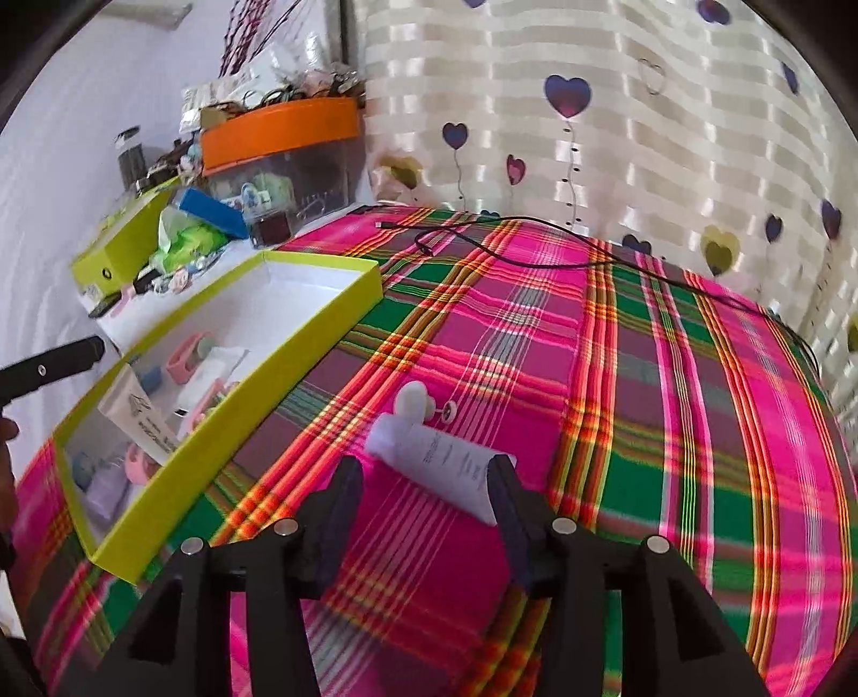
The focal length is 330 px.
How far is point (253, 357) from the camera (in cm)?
22.0
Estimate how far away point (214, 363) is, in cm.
20.4
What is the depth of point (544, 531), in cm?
7.5
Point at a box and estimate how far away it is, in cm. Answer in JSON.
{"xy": [287, 306], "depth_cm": 27.2}
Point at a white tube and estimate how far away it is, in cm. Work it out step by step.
Pixel: (442, 463)
Edge pixels: (428, 489), (448, 434)
Apparent size = √((448 − 428)² + (489 − 434)²) = 59 px
Real size ≈ 2.7 cm
Depth = focal length × real size ÷ apparent size = 330 × 2.7 ÷ 59 = 15.1 cm
